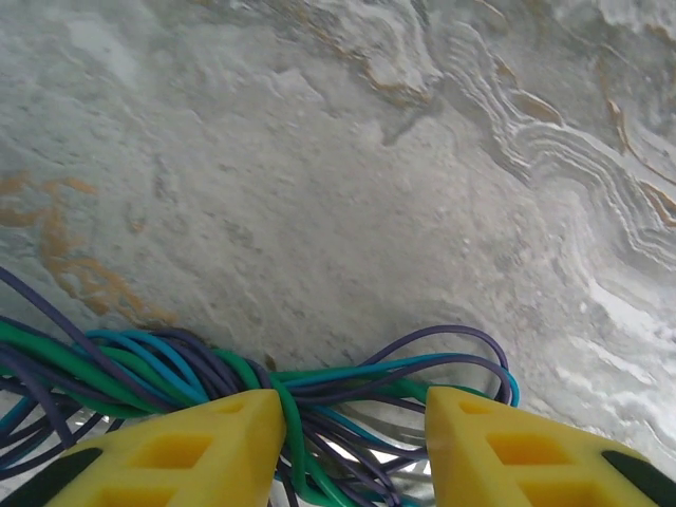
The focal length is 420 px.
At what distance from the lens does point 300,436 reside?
0.099 m

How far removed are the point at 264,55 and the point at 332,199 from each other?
37mm

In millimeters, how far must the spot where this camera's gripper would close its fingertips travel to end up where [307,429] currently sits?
16

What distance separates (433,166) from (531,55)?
0.132 feet

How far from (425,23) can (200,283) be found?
85 mm

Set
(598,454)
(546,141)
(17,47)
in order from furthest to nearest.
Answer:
(546,141) → (17,47) → (598,454)

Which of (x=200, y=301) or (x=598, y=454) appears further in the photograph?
(x=200, y=301)

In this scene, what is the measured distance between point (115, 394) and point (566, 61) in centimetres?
13.9

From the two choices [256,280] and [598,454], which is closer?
[598,454]

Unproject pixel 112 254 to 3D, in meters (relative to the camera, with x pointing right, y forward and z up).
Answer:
(-0.053, 0.095, 0.000)

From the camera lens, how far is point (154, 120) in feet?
0.309

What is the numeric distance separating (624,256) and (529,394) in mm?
48

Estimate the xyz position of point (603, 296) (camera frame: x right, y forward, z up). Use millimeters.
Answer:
(75, 118, -12)

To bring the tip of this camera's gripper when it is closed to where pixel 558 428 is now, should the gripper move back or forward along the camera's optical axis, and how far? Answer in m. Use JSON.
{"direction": "back", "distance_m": 0.022}

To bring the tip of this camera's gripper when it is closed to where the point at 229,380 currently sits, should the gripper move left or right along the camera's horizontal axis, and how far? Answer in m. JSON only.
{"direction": "left", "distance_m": 0.028}

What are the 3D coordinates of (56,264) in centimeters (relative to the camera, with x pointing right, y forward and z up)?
(-6.5, 9.3, -0.2)

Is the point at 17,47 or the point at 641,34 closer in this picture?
the point at 17,47

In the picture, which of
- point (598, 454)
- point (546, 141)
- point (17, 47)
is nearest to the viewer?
point (598, 454)

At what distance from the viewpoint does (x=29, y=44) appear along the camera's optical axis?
8.9cm

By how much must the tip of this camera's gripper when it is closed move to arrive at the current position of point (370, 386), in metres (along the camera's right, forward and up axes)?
(0.005, 0.011, 0.002)

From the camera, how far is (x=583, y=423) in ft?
0.394

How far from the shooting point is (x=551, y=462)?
6.6 centimetres

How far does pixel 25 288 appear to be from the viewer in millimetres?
91

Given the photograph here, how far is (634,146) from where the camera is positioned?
11.6 centimetres

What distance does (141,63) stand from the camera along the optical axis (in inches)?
3.65

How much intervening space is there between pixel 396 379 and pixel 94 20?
0.358 ft

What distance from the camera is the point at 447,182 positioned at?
4.22 inches
